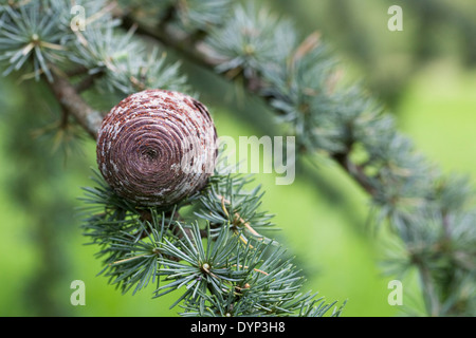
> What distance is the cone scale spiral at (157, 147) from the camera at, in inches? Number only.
12.3
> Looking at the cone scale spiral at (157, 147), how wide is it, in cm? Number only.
5.0
